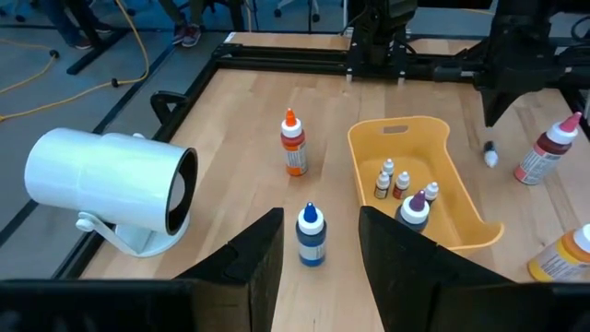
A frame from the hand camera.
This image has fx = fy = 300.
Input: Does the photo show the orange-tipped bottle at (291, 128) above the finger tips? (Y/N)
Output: Y
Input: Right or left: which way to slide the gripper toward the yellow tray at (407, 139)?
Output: right
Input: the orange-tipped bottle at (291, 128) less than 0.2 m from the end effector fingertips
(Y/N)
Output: N
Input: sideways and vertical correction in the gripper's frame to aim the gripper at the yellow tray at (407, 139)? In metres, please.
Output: 0.155 m to the right, 0.058 m down
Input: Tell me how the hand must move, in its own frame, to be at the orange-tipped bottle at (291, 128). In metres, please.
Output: 0.020 m to the left, 0.033 m down, 0.309 m forward
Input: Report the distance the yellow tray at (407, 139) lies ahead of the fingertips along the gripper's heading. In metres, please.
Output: around 0.348 m
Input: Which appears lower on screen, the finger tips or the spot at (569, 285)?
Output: the spot at (569, 285)
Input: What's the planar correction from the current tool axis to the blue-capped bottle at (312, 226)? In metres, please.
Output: 0.004 m to the right, 0.108 m down
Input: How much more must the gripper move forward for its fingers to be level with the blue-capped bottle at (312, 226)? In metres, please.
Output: around 0.177 m
